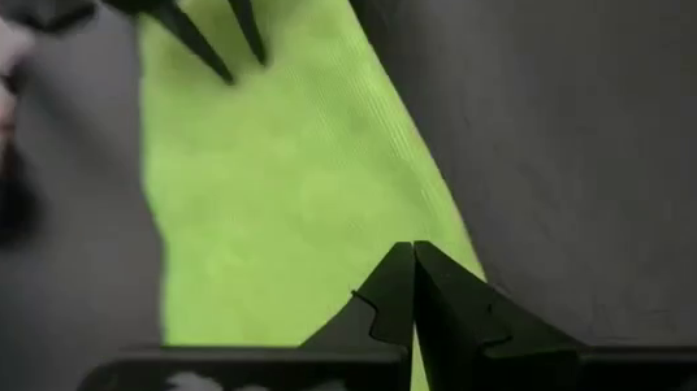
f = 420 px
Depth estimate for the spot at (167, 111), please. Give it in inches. 11.4 inches
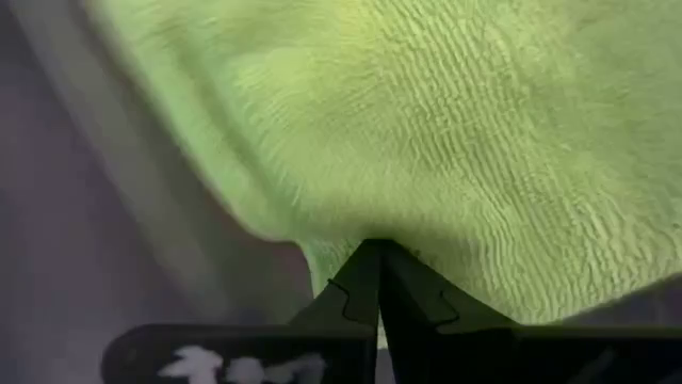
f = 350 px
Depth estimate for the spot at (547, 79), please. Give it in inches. 3.8 inches
